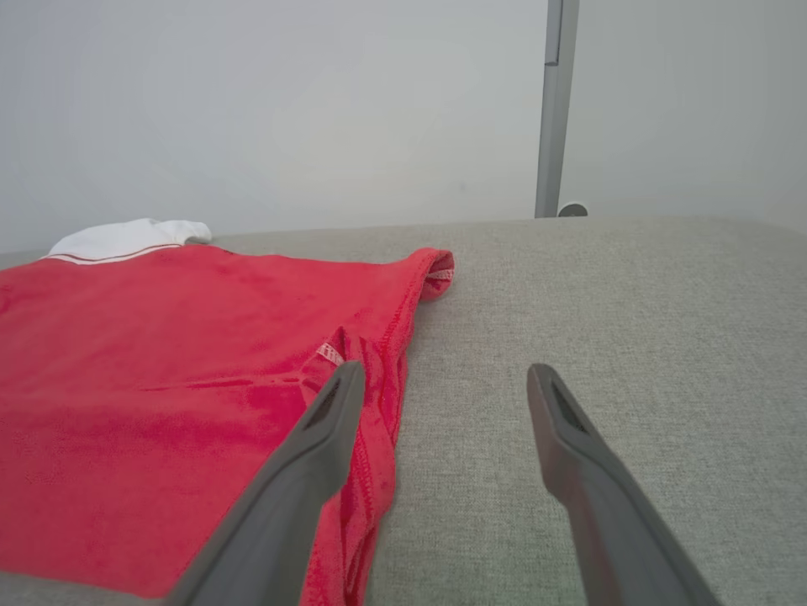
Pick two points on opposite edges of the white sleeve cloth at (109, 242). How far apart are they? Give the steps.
Actual span ≈ 14.8 cm
Edges: (50, 252), (207, 227)
Span in the image = √((207 − 50)² + (252 − 227)²) = 159 px
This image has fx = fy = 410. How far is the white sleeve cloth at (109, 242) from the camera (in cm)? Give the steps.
Depth = focal length × actual span ÷ span in the image = 410 × 14.8 ÷ 159 = 38.2 cm
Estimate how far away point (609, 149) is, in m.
0.562
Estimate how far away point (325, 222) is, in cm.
60.7
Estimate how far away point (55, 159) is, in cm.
53.6
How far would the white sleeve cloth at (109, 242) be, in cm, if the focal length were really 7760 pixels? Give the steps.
Depth = focal length × actual span ÷ span in the image = 7760 × 14.8 ÷ 159 = 722.3 cm
